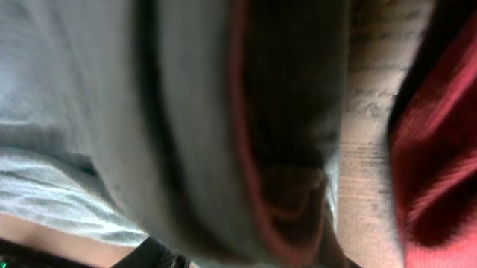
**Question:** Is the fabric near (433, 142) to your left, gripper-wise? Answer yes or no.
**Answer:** no

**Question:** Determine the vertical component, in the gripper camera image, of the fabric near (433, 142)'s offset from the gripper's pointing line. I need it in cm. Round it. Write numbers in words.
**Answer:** five centimetres up

